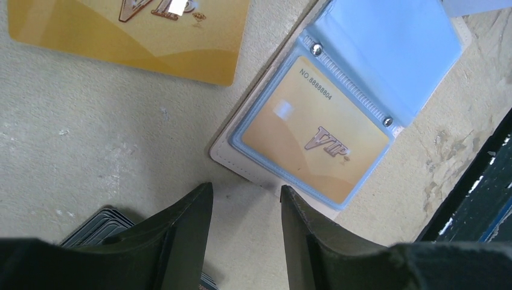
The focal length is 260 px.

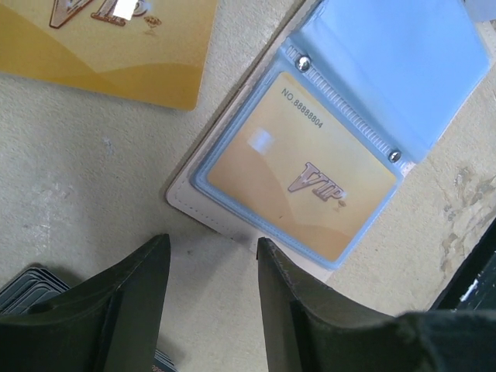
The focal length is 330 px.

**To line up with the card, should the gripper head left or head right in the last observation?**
Left

